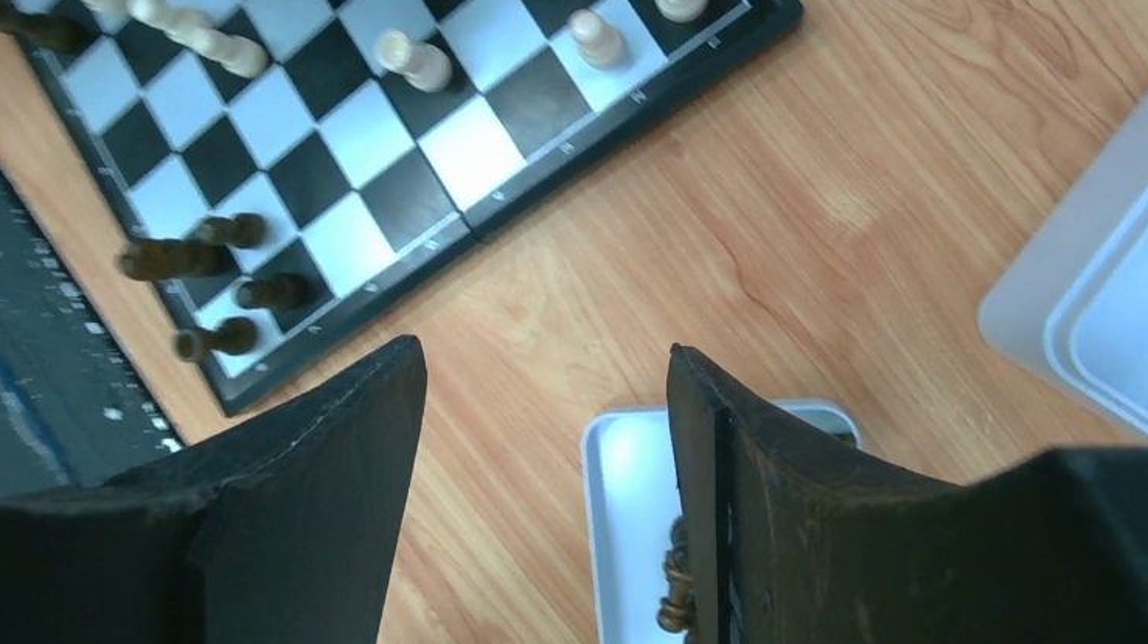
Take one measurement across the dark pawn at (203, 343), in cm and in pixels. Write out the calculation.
Actual size ≈ 3.2 cm
Endpoints: (174, 350), (257, 331)
Size in pixels = sqrt((257 - 174)^2 + (350 - 331)^2) = 85 px
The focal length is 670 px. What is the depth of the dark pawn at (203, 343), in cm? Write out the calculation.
Distance = focal length * actual size / size in pixels = 670 * 3.2 / 85 = 25.2 cm
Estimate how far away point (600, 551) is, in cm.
26.4
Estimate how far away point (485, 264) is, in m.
0.273
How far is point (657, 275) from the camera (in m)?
0.257
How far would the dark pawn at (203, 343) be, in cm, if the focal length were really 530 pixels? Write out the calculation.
Distance = focal length * actual size / size in pixels = 530 * 3.2 / 85 = 20.0 cm
